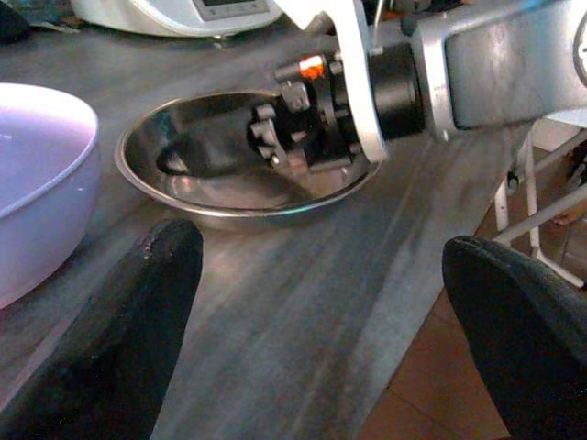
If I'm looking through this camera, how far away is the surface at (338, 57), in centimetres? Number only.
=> 17.1
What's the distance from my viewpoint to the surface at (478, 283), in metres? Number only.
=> 0.085
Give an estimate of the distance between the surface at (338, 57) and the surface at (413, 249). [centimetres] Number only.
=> 10.8
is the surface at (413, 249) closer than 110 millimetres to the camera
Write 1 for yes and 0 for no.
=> 0
